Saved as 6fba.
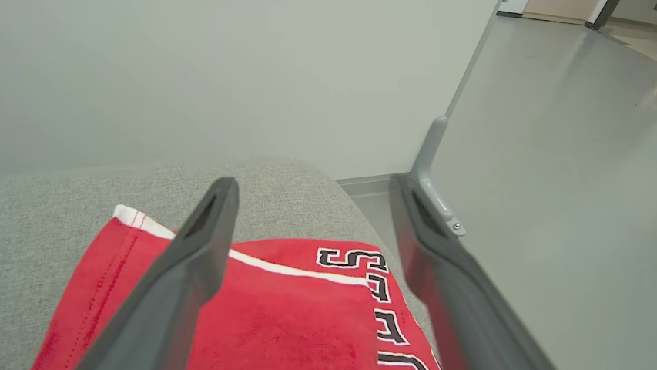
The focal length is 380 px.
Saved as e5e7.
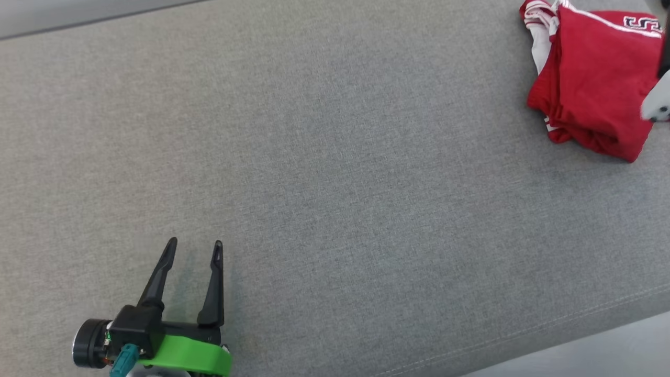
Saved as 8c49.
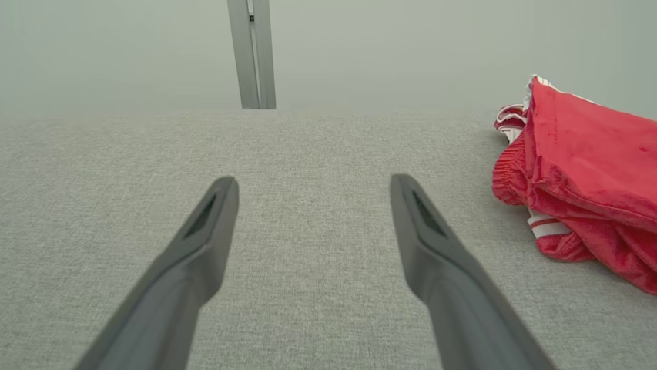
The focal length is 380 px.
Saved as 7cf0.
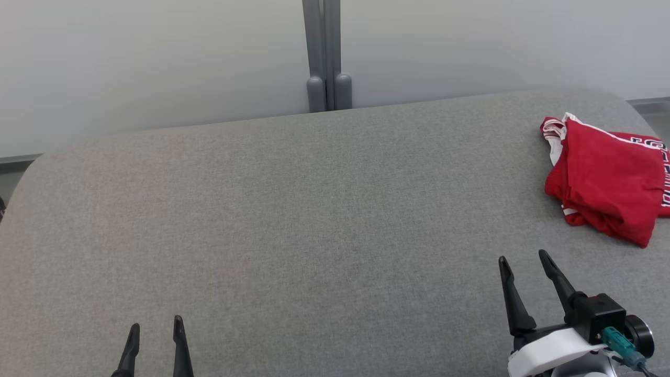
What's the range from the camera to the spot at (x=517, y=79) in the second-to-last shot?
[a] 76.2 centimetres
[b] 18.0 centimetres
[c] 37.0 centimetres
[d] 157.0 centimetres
a
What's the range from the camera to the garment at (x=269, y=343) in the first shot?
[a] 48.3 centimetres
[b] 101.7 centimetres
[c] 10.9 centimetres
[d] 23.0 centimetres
d
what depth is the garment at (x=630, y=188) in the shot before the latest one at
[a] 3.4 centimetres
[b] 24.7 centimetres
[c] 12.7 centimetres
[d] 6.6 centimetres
b
